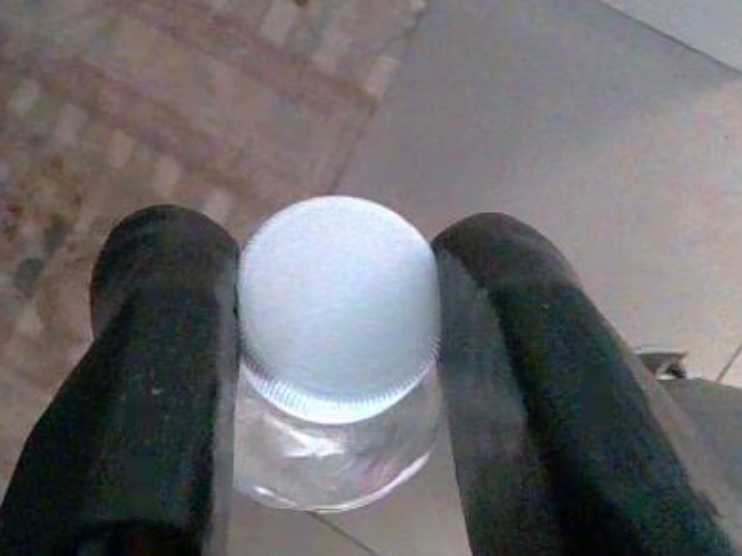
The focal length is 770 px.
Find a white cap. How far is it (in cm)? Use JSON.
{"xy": [338, 274], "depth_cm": 9.6}
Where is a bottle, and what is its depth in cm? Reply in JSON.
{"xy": [338, 403], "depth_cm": 9.5}
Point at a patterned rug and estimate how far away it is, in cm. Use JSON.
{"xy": [183, 23], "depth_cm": 69.6}
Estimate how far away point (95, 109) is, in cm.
71.6
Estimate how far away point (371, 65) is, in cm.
66.7
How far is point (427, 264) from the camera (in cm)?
9.8
